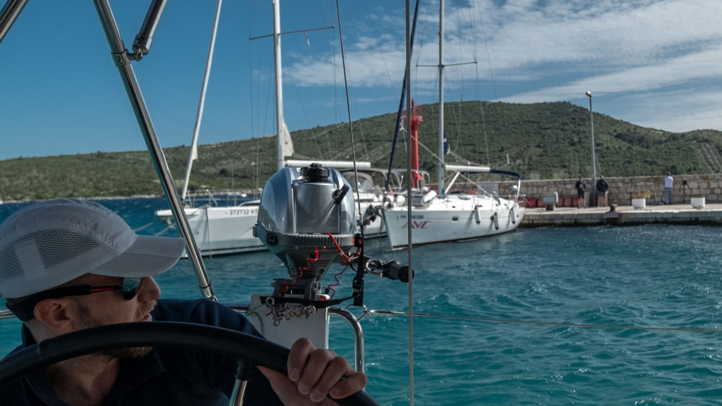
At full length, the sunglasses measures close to 179 mm.
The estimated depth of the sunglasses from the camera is 1132 mm.
